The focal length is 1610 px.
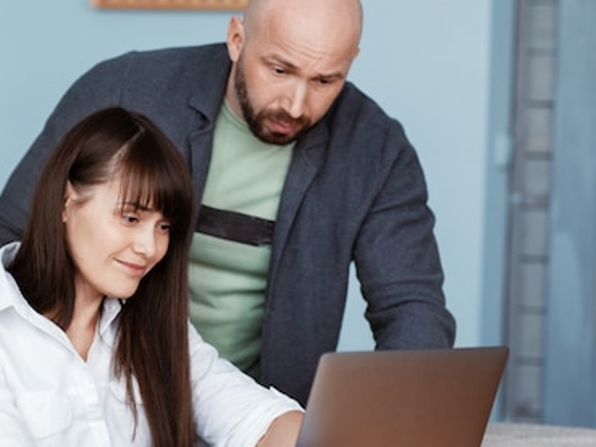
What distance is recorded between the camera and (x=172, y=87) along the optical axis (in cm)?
272

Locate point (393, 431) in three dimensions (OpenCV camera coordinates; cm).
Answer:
(11, 23, 180)

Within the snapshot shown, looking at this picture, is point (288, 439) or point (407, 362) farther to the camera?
point (288, 439)

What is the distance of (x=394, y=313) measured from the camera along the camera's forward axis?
2.63 m

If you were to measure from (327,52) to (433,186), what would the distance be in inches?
62.7

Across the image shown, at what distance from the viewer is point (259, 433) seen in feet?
7.18

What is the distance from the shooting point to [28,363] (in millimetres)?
2058

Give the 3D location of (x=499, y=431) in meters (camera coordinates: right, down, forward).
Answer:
(0.32, 0.33, 2.61)

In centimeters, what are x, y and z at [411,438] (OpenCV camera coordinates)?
(13, 24, 182)

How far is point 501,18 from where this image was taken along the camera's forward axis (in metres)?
4.26

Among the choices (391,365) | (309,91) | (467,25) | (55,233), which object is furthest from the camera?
(467,25)

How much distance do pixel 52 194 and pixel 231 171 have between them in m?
0.63

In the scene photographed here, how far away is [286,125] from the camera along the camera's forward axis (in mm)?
2513

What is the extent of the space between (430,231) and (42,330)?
866 mm

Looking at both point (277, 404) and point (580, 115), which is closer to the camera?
point (277, 404)

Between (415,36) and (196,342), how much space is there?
1.81m

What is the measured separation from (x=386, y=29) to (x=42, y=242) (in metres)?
2.04

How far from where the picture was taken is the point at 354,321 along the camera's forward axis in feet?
13.2

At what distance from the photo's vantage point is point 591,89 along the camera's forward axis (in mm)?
4469

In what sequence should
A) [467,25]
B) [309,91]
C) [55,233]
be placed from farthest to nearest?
[467,25] > [309,91] > [55,233]

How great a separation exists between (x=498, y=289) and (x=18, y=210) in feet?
6.41

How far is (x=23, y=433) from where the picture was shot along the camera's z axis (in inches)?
73.8
